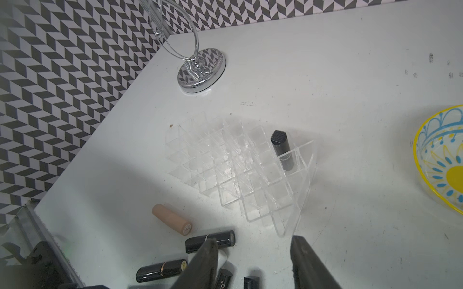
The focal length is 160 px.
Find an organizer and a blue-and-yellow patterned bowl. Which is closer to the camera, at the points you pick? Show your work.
Organizer: pixel (222, 154), depth ≈ 31.1 cm
Blue-and-yellow patterned bowl: pixel (434, 159), depth ≈ 18.9 cm
Compare the depths: 18.9 < 31.1
Closer: blue-and-yellow patterned bowl
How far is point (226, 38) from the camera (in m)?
0.512
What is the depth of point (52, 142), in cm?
48.5
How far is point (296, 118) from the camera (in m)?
0.296
